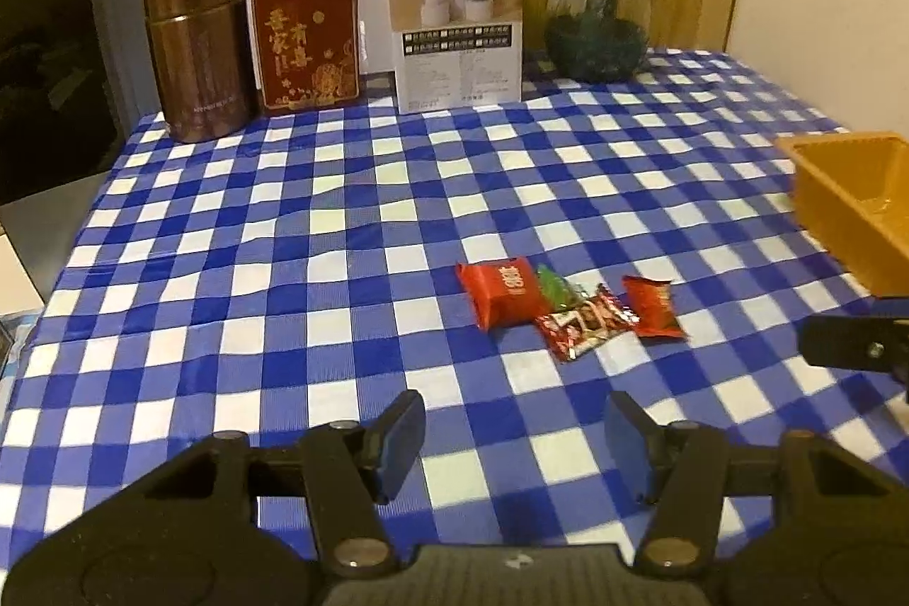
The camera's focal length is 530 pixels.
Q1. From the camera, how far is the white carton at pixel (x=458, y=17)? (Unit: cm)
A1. 47.8 cm, roughly.

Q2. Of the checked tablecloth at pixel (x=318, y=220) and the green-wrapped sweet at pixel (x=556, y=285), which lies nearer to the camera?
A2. That would be the green-wrapped sweet.

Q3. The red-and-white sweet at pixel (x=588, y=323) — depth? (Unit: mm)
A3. 311 mm from the camera.

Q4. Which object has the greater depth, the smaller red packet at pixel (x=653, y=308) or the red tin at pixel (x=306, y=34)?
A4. Probably the red tin.

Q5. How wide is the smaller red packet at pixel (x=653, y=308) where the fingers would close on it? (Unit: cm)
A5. About 2.6 cm, judging by the image.

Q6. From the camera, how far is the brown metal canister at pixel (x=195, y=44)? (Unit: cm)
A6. Around 42.0 cm.

